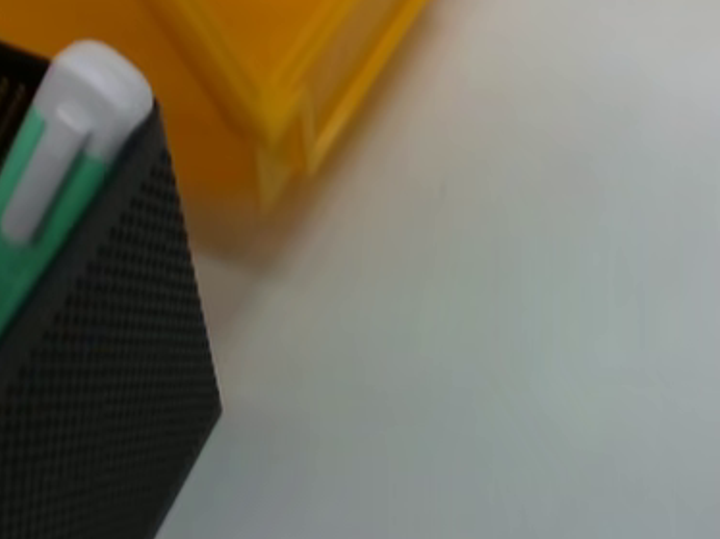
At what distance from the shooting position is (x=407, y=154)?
31.2 cm

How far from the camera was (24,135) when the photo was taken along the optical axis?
18.4 centimetres

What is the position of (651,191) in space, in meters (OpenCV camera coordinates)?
(0.075, -0.020, 0.307)

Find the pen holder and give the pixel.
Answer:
(83, 445)

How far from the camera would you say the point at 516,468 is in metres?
0.265

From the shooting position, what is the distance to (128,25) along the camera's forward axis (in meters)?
0.237

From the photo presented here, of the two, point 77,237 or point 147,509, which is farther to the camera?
point 147,509

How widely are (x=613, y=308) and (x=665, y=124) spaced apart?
0.199 ft

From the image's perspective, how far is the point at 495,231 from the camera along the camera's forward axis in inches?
11.81

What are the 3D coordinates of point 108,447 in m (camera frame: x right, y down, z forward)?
(-0.045, 0.032, 0.210)

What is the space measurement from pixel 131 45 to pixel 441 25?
0.393 feet

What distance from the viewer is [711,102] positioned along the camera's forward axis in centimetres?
32.3

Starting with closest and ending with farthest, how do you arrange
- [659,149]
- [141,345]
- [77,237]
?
[77,237], [141,345], [659,149]

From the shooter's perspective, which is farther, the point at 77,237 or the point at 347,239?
the point at 347,239

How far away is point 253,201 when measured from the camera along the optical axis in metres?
0.263

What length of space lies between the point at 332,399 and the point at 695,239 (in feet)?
0.336

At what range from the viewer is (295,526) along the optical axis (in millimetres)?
257

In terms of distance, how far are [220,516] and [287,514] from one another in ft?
0.049
